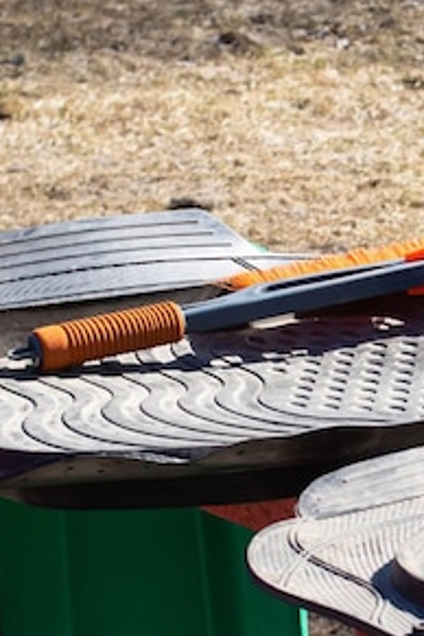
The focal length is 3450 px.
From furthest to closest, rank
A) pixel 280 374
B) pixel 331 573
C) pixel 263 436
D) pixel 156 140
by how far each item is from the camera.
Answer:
pixel 156 140, pixel 280 374, pixel 263 436, pixel 331 573

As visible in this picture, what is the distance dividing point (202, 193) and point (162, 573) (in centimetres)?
749

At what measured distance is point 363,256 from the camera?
4125mm

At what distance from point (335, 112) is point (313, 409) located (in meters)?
9.34

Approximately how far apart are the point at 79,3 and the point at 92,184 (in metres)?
3.86

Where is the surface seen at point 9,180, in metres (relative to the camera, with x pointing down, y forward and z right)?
(-0.47, 11.81, -0.69)

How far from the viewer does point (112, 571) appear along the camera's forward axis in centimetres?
384

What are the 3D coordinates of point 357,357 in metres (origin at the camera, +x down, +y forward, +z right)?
(0.04, 3.82, 0.16)

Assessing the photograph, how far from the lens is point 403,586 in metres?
2.56

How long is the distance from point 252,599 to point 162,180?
7792 mm

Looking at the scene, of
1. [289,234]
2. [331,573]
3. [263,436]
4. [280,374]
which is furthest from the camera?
[289,234]

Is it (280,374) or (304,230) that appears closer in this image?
(280,374)

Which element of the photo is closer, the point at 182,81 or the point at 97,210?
the point at 97,210

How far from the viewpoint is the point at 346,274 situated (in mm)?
3957

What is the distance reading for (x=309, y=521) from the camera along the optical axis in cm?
278

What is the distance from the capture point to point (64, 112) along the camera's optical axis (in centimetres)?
1316

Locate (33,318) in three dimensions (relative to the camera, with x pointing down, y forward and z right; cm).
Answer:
(0, 400, -21)

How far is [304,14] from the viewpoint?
48.6ft

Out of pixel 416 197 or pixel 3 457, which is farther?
pixel 416 197

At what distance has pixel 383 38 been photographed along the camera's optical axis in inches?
560

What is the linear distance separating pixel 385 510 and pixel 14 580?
3.23 feet

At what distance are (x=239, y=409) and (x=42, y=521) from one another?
356mm

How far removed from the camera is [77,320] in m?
3.94
